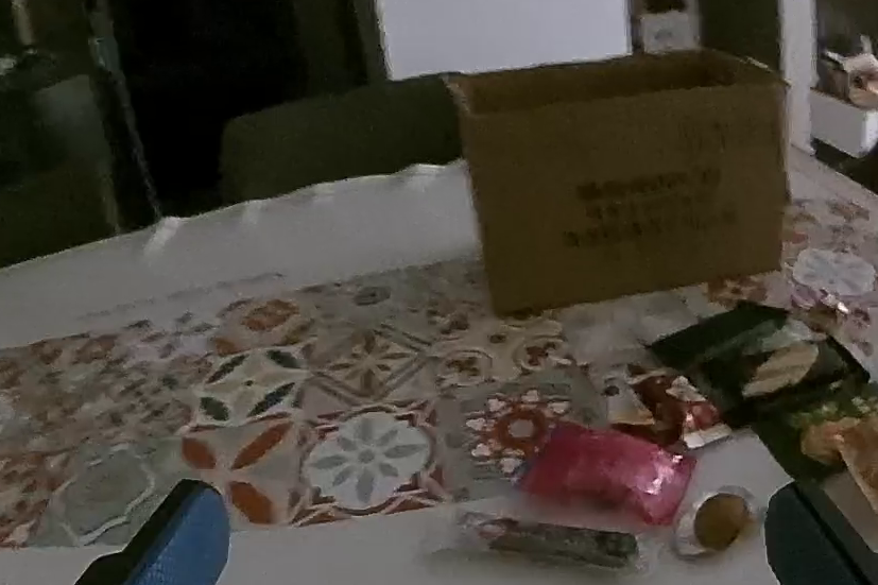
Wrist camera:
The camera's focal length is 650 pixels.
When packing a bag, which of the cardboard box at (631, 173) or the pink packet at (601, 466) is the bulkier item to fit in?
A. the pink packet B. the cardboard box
B. the cardboard box
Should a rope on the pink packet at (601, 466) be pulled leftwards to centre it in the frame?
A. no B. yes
B. yes
